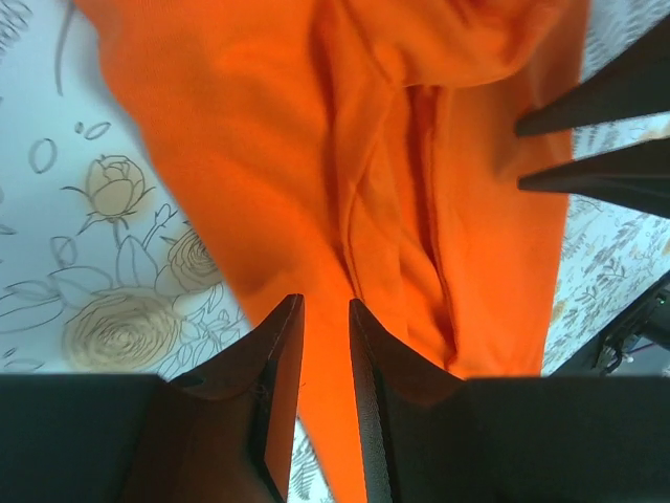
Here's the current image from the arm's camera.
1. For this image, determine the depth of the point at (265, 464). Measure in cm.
6.2 cm
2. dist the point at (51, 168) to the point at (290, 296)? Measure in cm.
8.0 cm
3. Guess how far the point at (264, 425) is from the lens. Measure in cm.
6.1 cm
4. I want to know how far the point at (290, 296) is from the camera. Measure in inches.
5.7 in
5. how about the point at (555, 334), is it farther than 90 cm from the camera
no
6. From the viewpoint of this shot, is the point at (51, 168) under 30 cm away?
yes
